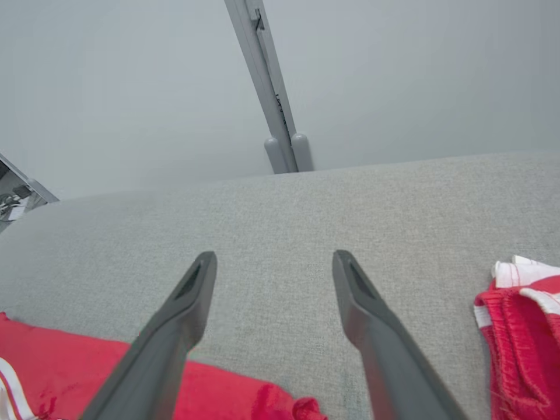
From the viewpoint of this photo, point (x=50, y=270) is 40.8 cm away.
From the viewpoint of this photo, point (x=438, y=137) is 65.5 cm away.
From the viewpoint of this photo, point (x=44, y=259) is 43.7 cm away.
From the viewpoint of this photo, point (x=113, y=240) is 41.4 cm away.
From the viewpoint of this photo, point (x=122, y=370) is 5.7 cm away.
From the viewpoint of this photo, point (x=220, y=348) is 25.2 cm away.
